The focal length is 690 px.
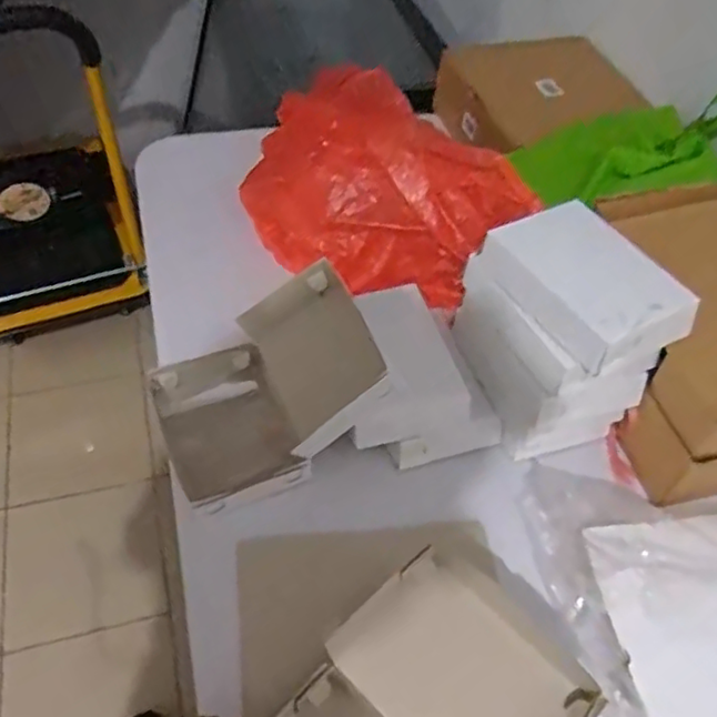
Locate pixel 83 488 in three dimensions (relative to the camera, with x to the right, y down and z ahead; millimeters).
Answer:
(-542, 257, 1353)

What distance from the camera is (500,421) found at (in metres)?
0.715

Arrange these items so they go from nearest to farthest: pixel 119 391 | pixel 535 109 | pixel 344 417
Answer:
pixel 344 417 → pixel 535 109 → pixel 119 391

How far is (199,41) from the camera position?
1616 millimetres

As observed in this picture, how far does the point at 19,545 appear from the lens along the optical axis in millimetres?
1324

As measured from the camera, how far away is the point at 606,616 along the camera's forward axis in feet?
1.992

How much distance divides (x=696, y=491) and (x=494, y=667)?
28.8 cm

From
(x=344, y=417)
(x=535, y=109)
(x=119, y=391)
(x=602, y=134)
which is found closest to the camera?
(x=344, y=417)

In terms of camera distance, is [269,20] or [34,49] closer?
[34,49]

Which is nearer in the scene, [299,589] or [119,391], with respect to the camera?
[299,589]

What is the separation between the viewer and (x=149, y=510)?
136.1 centimetres

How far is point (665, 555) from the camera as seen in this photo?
2.081ft

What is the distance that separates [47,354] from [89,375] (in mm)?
111

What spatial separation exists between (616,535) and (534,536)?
75 mm

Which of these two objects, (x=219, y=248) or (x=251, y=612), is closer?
(x=251, y=612)

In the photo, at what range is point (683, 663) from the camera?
0.582 meters

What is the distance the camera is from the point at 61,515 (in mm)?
1340

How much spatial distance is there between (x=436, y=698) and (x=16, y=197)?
1175mm

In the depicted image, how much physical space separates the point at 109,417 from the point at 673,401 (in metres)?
1.149

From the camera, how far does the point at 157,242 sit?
877 millimetres

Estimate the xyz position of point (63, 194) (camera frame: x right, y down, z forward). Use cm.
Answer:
(-59.8, -33.2, 139.3)

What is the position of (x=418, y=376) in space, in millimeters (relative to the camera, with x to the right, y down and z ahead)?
(56, 17, 637)

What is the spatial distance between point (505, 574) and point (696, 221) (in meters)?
0.414
